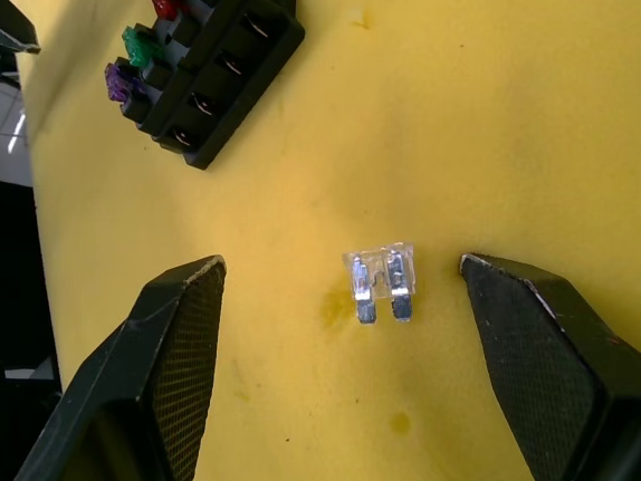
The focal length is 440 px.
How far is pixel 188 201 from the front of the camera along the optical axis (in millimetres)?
181

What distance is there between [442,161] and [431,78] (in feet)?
0.07

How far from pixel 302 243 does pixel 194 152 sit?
66mm

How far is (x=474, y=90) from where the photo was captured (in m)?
0.11

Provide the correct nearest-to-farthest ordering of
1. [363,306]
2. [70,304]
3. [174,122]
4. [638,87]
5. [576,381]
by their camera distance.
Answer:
[576,381]
[638,87]
[363,306]
[174,122]
[70,304]

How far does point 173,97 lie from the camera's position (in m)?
0.15

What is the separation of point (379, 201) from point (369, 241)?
1.1cm

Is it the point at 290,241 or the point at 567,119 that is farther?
the point at 290,241

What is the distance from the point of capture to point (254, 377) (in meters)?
0.14

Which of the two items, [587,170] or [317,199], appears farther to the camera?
[317,199]

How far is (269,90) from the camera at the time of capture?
6.20 inches

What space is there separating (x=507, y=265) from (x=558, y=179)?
0.02 meters

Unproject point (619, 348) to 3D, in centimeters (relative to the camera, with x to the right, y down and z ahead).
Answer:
(4.3, 1.6, 6.5)

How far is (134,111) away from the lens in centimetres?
15.3

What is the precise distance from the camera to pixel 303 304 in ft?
0.43

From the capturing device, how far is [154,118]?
0.16 metres

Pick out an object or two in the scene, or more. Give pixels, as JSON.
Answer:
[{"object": "pale clear fuse", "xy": [381, 282]}]

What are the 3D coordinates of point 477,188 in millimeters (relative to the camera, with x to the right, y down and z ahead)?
(36, -12, 103)
